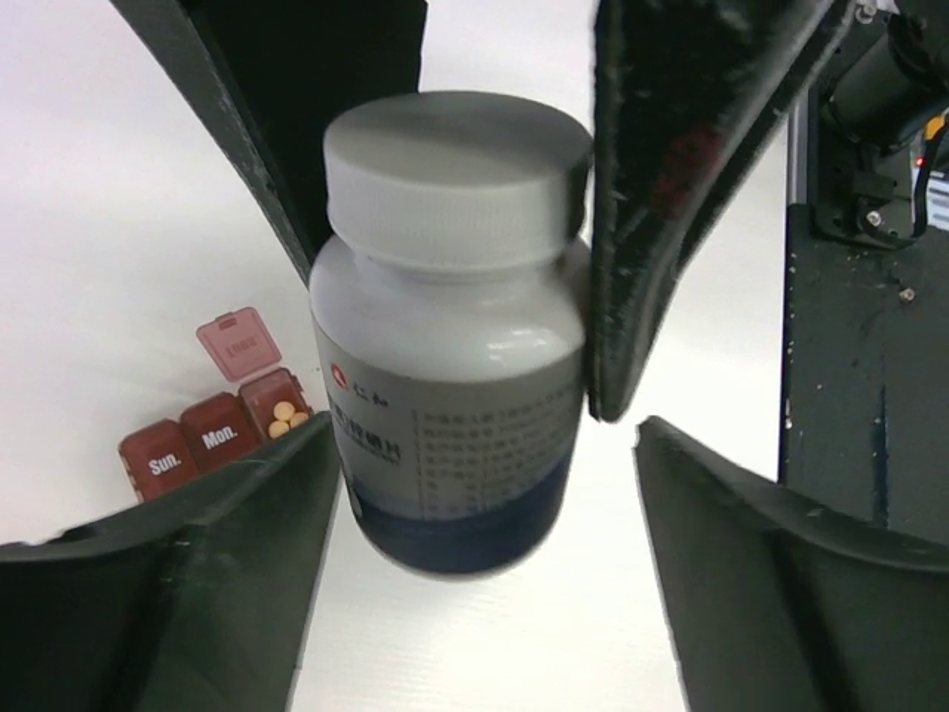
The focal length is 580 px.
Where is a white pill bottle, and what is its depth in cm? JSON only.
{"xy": [450, 278], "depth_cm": 7.6}
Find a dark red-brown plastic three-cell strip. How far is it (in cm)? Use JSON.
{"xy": [223, 429], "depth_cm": 27.7}
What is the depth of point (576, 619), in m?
0.30
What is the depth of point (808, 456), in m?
0.34
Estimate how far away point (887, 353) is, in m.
0.36
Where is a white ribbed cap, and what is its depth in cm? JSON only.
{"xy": [450, 181], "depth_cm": 7.1}
